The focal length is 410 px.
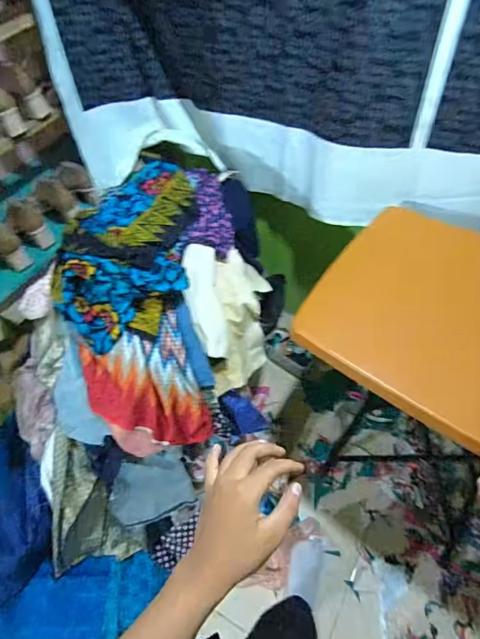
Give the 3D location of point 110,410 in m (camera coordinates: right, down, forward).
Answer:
(-0.298, 0.208, 0.928)

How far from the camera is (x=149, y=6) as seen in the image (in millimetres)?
1026

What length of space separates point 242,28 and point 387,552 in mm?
1457

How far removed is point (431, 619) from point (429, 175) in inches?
46.52

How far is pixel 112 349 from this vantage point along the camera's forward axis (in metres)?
0.904

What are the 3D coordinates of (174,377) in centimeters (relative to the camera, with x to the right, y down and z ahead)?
(-14.8, 13.1, 91.5)

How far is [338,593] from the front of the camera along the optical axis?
1165 millimetres

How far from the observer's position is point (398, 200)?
1108mm

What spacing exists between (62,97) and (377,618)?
1624 mm

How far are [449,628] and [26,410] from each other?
50.31 inches

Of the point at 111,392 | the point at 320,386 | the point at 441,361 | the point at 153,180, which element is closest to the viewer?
the point at 111,392

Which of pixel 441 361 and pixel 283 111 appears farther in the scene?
pixel 441 361

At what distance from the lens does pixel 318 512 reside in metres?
1.305

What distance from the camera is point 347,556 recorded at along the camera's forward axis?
3.996ft

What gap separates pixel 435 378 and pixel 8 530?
131.1 cm

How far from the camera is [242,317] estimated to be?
38.75 inches

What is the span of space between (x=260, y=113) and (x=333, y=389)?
973mm

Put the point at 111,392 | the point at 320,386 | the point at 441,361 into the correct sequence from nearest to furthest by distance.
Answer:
the point at 111,392 → the point at 441,361 → the point at 320,386

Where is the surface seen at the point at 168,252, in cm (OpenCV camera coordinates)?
(-15.9, -14.8, 90.1)

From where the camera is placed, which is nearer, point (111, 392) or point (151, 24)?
point (111, 392)

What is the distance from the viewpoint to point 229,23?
0.955 meters

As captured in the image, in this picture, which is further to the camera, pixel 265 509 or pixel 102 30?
pixel 265 509

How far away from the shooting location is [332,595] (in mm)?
1163
